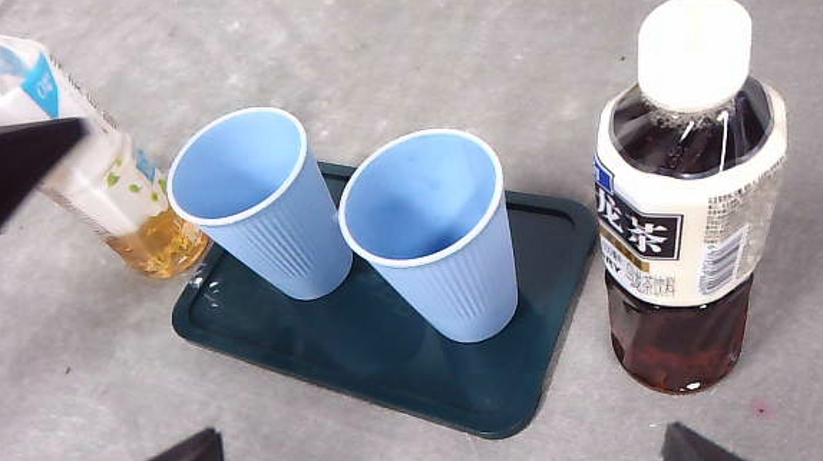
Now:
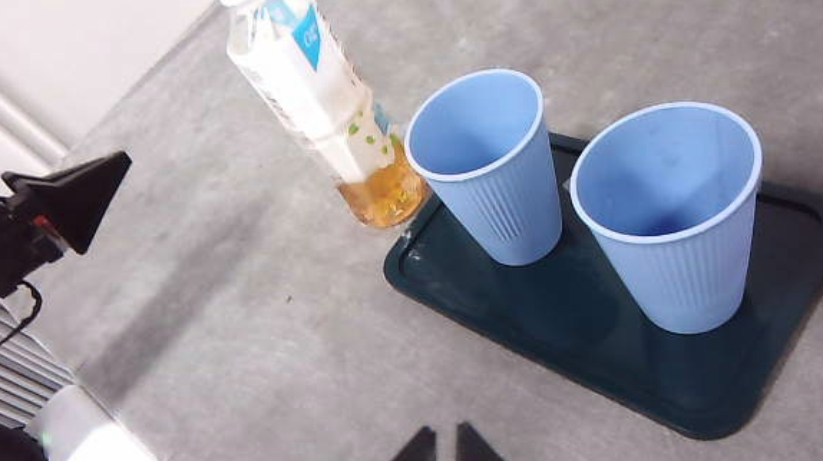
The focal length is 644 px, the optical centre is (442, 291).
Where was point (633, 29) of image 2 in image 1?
[396, 59]
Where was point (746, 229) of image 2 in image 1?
[503, 240]
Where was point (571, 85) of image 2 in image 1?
[345, 116]
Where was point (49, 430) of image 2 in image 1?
out of view
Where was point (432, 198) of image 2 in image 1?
[218, 241]
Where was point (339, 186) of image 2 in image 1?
[107, 241]
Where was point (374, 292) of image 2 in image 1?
[165, 348]
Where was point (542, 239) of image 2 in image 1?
[333, 270]
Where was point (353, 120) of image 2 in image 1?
[111, 171]
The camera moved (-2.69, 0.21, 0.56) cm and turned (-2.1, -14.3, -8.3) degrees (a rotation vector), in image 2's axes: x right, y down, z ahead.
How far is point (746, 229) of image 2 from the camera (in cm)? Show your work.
Same point in image 1: (503, 240)
Lens distortion: small
Without the rotation = (503, 240) rotated by (2.1, 14.3, 8.3) degrees = (682, 235)
Disparity in x = 682 − 746 = -64 px
Pixels from centre = 682 − 442 = 240 px
Depth = (focal length × move right − pixels from centre × move ahead) ÷ disparity = (644 × (-2.69) − 240 × 0.56) ÷ (-64) = (-1732.36 − 134.4) ÷ (-64) = -1866.76 ÷ (-64) = 29.2 cm
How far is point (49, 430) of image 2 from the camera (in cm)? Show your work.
Same point in image 1: out of view, so can't triangulate
Estimated depth ≈ 55.6 cm
